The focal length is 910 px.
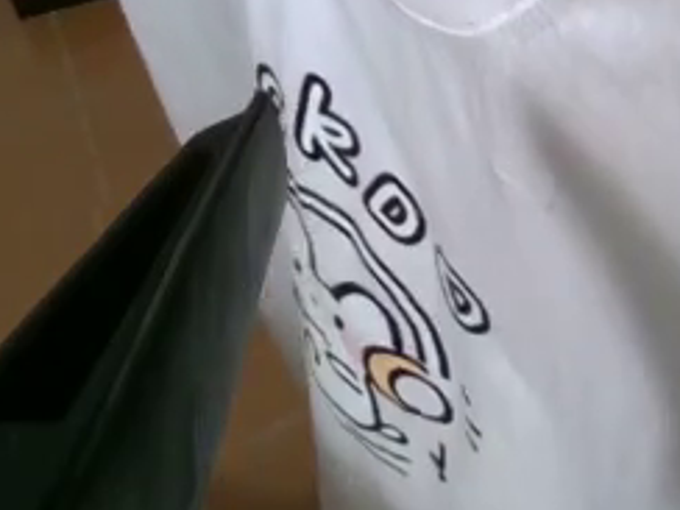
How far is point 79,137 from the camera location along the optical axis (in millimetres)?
1661

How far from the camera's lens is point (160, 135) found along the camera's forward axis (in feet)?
5.342

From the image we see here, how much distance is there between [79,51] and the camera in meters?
1.796

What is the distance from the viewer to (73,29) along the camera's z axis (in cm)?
183.7
